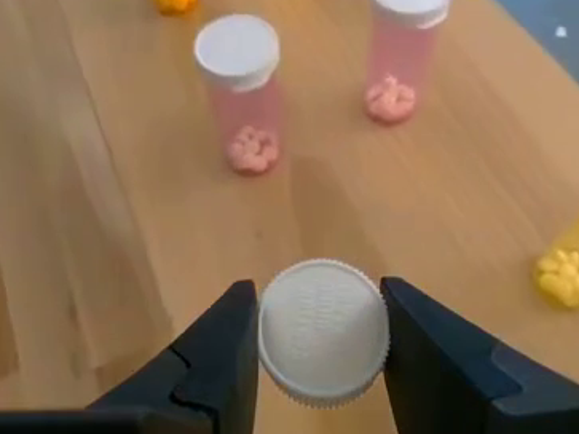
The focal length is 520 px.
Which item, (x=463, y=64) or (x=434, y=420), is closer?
(x=434, y=420)

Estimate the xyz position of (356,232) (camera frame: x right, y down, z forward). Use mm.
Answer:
(25, 6, 199)

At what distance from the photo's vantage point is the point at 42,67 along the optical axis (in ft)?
1.44

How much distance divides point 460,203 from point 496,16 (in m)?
0.10

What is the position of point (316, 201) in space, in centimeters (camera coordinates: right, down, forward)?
(1.0, -0.6, 20.5)

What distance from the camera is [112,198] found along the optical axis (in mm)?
378

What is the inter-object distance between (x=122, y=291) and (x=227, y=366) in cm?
29.6

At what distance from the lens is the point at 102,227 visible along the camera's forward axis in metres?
0.37

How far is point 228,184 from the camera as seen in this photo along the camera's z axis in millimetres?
209

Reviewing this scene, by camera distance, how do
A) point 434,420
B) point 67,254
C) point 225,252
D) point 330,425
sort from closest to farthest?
1. point 434,420
2. point 330,425
3. point 225,252
4. point 67,254

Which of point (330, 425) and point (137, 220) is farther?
point (137, 220)

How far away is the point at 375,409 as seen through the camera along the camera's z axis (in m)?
0.17

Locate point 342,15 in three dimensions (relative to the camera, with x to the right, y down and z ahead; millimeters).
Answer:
(25, -98, 249)

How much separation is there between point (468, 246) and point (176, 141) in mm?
125

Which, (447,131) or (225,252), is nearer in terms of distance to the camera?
(225,252)

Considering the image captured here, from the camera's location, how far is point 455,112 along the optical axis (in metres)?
0.22

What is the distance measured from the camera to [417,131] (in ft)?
0.71

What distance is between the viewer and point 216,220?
0.20 m

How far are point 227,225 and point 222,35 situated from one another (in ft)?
0.24

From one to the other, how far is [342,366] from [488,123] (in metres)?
0.16

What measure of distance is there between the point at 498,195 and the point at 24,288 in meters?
0.30

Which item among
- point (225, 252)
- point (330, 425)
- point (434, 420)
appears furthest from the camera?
point (225, 252)

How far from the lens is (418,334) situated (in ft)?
0.27
